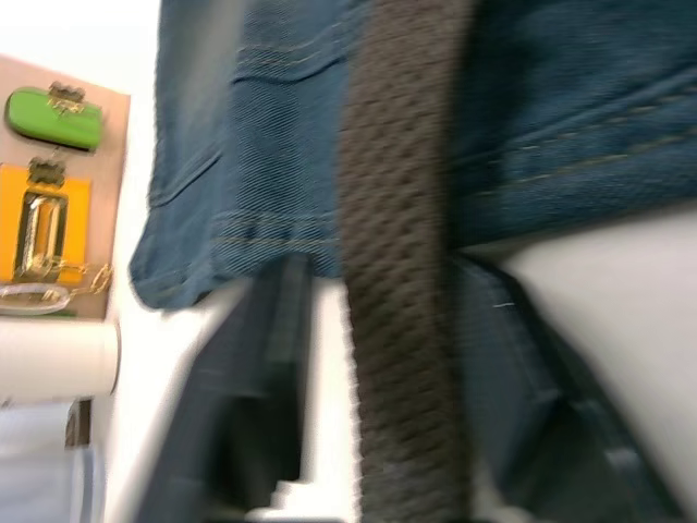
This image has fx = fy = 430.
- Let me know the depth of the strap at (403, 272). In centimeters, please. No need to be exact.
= 8
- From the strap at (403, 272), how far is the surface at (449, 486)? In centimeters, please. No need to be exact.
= 4
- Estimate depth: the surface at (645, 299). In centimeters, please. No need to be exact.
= 7
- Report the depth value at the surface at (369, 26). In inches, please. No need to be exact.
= 3
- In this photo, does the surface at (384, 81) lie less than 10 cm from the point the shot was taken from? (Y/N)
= Y
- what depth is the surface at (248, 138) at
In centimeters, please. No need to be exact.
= 12
